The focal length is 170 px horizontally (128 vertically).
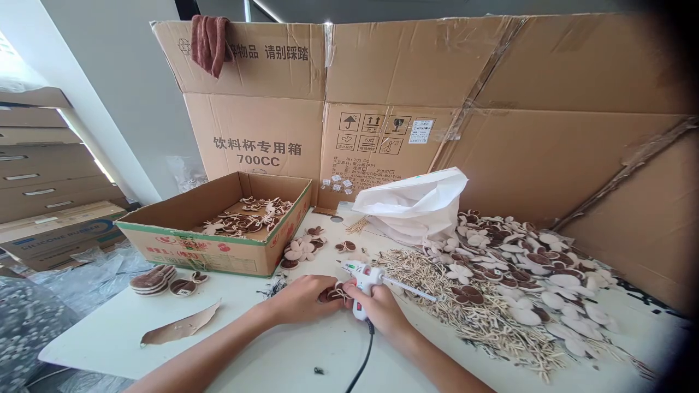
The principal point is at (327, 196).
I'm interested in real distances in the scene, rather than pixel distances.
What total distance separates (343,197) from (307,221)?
0.629 ft

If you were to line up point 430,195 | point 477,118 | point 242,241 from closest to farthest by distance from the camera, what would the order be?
point 242,241
point 430,195
point 477,118

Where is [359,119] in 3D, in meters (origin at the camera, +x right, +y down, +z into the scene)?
(0.096, -0.310, 0.526)

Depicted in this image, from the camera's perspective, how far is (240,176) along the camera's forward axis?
0.678 meters

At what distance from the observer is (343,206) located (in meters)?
0.771

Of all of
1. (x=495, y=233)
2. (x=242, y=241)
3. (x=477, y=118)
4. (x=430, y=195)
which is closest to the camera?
(x=242, y=241)

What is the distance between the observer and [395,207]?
0.481m

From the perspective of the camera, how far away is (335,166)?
63.4cm

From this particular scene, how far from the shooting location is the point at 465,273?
0.434 meters

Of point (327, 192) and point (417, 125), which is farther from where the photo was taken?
point (327, 192)

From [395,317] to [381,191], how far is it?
442mm

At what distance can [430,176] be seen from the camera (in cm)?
42.3

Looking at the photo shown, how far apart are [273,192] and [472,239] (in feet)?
2.407

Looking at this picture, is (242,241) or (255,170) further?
(255,170)

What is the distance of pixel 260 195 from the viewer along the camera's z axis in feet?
2.413

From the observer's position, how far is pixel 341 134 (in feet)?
1.859

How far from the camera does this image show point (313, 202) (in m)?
0.744

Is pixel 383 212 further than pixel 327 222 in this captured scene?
No

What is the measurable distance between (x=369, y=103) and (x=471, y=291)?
672mm

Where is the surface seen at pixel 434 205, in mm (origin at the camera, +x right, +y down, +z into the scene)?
(240, 26, 390)

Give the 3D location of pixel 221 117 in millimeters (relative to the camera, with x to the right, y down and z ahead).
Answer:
(-354, -352, 576)

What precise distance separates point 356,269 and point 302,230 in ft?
0.869

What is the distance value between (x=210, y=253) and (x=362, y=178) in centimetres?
52.3
